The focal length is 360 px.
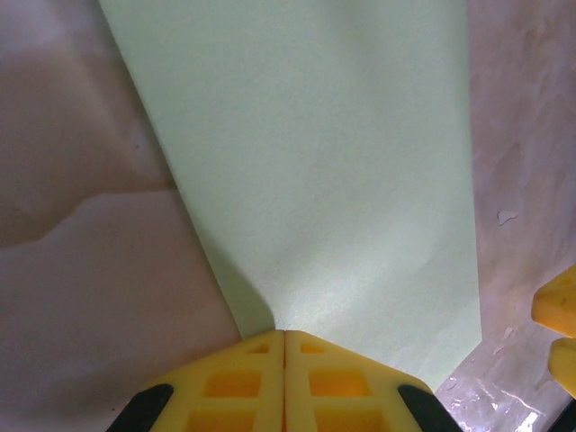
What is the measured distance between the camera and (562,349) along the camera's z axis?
12.2 centimetres

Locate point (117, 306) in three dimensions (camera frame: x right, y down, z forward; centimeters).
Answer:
(-3.2, 1.7, 6.9)

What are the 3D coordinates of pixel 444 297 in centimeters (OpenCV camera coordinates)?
(6.2, 3.0, 13.6)

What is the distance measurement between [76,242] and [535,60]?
0.160m

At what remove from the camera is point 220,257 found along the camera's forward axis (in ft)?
0.258

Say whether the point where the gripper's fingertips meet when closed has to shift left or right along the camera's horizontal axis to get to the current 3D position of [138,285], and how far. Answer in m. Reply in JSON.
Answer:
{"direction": "left", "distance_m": 0.029}

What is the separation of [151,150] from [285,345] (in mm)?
51

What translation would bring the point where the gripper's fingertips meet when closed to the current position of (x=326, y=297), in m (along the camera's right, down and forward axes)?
(0.012, -0.012, 0.006)

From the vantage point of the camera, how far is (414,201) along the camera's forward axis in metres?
0.111

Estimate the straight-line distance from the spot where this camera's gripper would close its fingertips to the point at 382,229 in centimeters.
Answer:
4.5

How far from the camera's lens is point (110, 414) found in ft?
0.242

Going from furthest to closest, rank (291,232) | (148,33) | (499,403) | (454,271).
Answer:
(499,403), (454,271), (291,232), (148,33)

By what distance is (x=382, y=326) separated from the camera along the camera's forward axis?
0.118 m

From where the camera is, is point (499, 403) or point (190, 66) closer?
point (190, 66)

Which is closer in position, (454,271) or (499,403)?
(454,271)

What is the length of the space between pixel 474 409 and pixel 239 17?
8.25 inches

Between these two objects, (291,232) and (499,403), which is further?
(499,403)

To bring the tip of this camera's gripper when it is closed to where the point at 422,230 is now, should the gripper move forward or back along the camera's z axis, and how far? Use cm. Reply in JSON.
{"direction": "forward", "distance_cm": 2.3}

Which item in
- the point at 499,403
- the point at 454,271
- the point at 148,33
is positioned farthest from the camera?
the point at 499,403

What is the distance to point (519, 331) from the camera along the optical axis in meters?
0.189

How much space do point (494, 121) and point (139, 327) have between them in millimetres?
131

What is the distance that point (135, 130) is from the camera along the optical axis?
2.48 inches

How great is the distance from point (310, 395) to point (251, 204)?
0.040m

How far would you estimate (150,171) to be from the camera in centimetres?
6.6

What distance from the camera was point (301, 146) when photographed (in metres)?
0.083

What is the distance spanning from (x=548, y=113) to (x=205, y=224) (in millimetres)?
152

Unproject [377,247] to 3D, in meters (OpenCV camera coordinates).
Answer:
(0.029, 0.009, 0.107)
